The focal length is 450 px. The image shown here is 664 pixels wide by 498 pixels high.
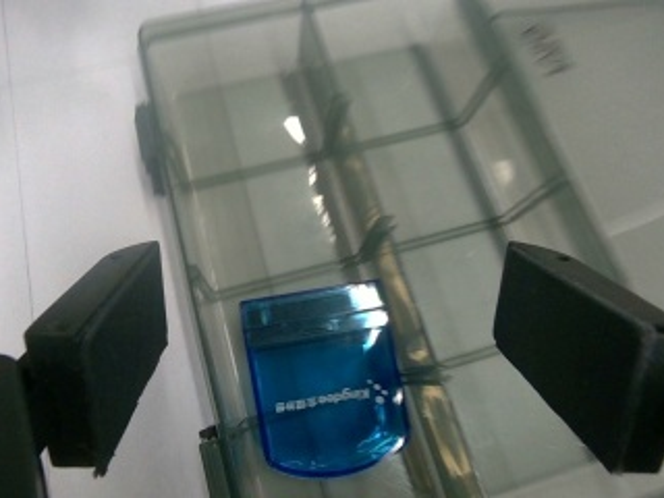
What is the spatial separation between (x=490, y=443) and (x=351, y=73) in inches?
6.46

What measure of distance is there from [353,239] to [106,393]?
0.127 metres

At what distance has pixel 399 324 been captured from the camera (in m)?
0.173

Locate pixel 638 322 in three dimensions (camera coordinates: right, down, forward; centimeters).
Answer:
(4.4, 1.1, 7.0)

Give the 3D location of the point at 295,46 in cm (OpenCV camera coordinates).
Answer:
(-1.8, -9.6, 21.3)

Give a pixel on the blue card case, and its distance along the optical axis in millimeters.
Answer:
(324,378), 145 millimeters

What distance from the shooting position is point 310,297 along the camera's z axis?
6.06 inches

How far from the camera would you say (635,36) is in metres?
0.236

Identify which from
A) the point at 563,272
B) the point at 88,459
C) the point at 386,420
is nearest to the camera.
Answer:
the point at 88,459

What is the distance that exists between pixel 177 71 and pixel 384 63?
9.7cm

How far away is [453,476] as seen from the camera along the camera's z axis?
16.2cm

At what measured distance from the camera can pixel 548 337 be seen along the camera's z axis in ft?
0.288

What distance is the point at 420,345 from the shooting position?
174 mm

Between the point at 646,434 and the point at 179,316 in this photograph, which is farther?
the point at 179,316

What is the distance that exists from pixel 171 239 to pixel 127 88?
0.076 m

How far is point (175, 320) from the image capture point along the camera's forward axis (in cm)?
16.9

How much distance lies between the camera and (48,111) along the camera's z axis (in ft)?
0.617

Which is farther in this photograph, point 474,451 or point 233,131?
point 233,131
